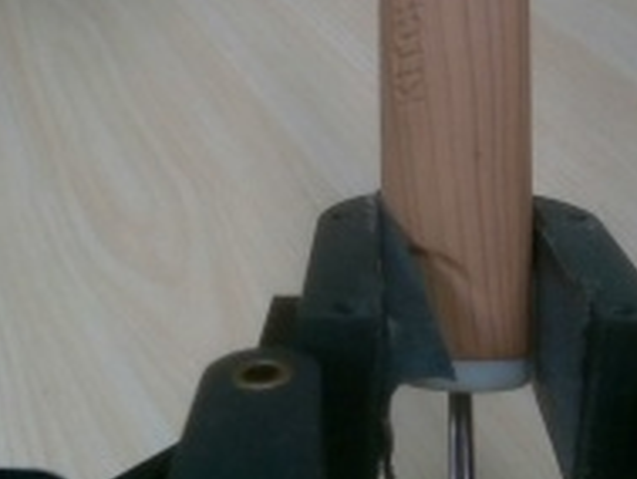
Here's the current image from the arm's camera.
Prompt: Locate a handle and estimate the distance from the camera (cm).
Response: x=456, y=55, 8.8 cm

